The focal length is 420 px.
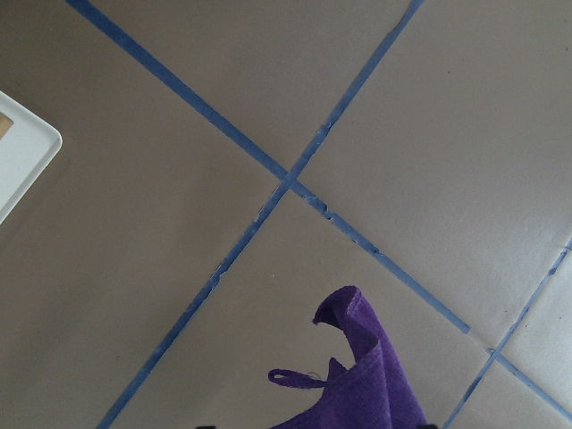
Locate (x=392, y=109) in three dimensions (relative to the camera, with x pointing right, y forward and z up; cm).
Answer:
(10.2, 39.7, 10.3)

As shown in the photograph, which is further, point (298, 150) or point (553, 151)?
point (553, 151)

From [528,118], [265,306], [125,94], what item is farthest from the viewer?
[528,118]

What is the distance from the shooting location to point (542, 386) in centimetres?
62.3

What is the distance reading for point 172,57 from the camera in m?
0.31

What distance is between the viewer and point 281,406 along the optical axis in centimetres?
42.5

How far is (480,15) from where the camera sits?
1.356ft

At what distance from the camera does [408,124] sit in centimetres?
40.9

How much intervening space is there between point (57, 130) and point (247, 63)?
0.485ft

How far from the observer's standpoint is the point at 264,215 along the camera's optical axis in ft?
1.21

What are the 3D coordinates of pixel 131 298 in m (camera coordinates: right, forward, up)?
(-0.125, 0.337, -0.066)

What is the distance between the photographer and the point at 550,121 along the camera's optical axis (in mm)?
492

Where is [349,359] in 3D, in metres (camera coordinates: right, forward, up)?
(0.068, 0.449, -0.154)

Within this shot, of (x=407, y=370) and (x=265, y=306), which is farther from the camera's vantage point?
(x=407, y=370)

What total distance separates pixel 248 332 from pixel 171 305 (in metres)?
0.08

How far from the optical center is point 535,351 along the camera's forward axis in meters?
0.59

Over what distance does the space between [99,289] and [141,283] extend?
1.23 inches

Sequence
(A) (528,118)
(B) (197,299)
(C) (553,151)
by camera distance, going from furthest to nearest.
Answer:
1. (C) (553,151)
2. (A) (528,118)
3. (B) (197,299)

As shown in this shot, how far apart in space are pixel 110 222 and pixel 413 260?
308 millimetres

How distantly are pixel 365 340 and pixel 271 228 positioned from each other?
0.18 meters

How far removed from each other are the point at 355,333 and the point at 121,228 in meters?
0.20

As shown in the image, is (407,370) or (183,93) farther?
(407,370)

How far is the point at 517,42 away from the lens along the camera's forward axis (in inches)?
17.40
